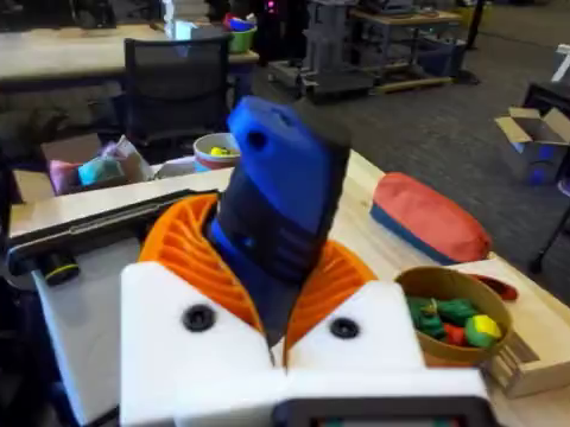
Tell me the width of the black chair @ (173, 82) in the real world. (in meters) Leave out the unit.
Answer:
0.46
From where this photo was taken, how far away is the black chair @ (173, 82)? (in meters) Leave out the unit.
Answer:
1.92
